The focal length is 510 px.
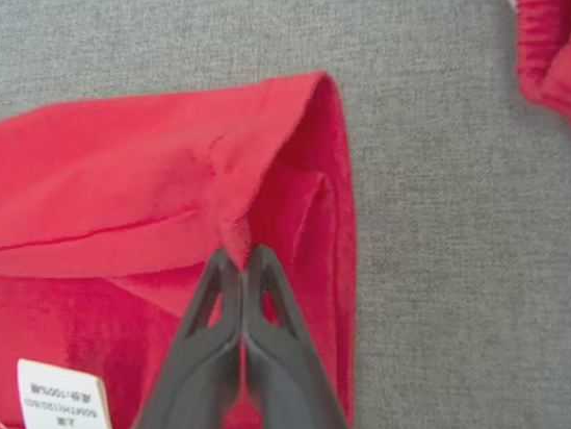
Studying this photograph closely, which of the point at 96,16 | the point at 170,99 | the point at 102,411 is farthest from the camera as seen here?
the point at 96,16

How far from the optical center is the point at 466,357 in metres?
0.13

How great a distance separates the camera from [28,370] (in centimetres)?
12.7

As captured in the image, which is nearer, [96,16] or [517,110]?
[517,110]

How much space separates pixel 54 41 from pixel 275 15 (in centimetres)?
8.3

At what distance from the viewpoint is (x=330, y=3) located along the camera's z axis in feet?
0.52

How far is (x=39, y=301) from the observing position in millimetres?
155

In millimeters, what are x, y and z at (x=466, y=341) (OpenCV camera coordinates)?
(45, 31, 130)

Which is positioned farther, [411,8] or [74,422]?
[411,8]

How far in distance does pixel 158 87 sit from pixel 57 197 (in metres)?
0.05

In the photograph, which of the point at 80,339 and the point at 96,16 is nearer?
the point at 80,339

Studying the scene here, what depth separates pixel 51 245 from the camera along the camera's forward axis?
5.37 inches

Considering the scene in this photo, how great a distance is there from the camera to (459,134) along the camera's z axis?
0.14 m

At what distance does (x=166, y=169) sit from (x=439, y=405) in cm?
8.8

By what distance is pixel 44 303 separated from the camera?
15.5 centimetres

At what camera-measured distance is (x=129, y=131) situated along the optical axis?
142mm

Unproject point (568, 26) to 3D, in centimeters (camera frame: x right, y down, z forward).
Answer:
(6.3, -4.2, 11.6)

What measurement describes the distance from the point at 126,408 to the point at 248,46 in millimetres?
114

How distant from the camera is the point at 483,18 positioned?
146 mm

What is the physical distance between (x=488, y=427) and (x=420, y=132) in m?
0.08

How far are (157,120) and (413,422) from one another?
104 mm

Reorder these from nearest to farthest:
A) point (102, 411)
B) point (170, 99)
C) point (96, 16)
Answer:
point (102, 411) < point (170, 99) < point (96, 16)

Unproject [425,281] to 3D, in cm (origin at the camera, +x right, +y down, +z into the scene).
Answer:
(3.6, 1.7, 13.4)
